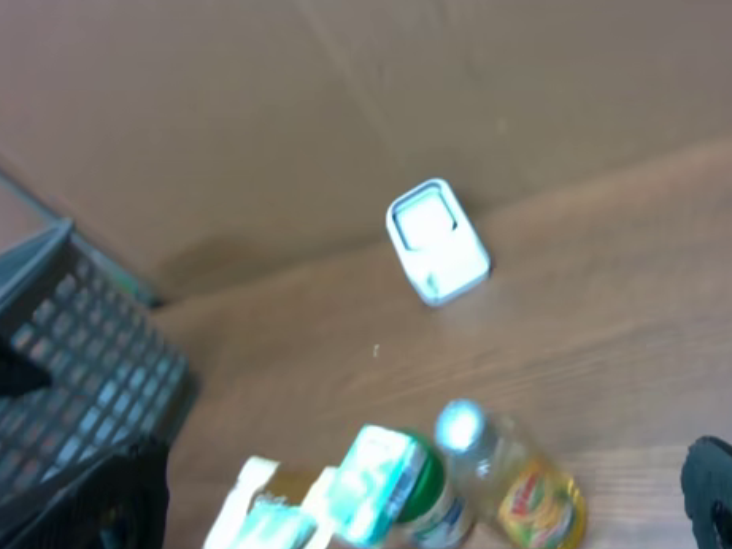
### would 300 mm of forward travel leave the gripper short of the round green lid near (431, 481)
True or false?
False

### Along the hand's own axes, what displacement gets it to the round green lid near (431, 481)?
7 mm to the left / 222 mm down / 205 mm forward

